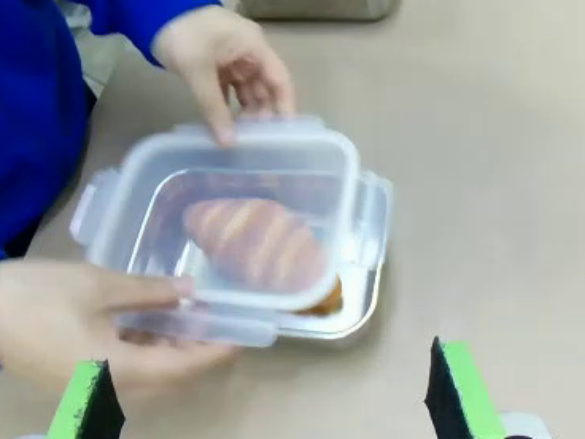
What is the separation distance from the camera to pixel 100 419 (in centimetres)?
12.4

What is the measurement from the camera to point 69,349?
30.9 cm

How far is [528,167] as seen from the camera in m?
0.46

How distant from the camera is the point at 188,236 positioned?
1.437 ft

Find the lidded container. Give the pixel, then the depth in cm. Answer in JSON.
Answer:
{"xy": [366, 271], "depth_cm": 40.0}

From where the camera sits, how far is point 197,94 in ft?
1.33

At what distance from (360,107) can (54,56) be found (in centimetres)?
29.4

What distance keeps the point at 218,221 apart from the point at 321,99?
20.1cm

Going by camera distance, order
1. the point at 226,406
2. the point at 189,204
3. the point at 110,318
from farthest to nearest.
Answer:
the point at 189,204
the point at 226,406
the point at 110,318

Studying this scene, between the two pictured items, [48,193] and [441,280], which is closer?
[441,280]

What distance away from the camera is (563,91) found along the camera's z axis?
1.598 ft

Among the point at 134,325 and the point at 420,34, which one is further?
the point at 420,34

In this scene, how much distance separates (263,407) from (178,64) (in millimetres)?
258

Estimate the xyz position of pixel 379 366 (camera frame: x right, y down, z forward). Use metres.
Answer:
(0.062, 0.105, 0.400)

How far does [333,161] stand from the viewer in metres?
0.40

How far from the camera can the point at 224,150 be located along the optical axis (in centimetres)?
42.4

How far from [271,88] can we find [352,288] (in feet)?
0.53

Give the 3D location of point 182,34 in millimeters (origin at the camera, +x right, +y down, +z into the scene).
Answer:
(-81, -136, 404)
